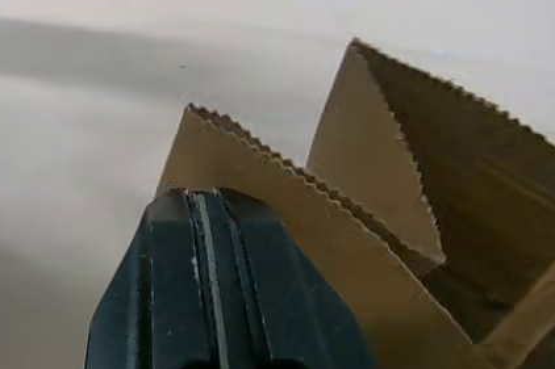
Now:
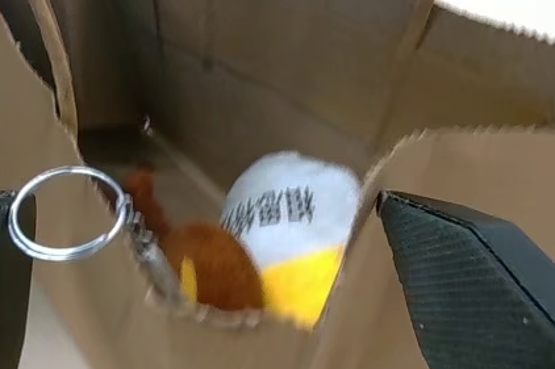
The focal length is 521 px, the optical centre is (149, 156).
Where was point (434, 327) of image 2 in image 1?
on the gripper
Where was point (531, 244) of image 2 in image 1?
on the gripper
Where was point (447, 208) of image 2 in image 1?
on the gripper
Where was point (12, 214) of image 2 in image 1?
on the gripper
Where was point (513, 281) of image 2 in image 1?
on the gripper
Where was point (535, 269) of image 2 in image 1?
on the gripper
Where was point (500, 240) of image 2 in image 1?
on the gripper
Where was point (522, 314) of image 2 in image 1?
on the gripper
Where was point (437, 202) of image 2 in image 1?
on the gripper
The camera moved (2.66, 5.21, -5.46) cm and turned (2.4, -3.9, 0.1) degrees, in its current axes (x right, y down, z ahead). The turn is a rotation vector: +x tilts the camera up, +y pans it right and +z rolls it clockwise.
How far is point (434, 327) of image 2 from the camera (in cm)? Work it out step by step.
Match in image 1: it moves with the camera, so can't triangulate
Depth by eye ≈ 8.1 cm
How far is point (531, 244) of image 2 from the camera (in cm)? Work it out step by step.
Match in image 1: it moves with the camera, so can't triangulate
Depth by eye ≈ 7.2 cm
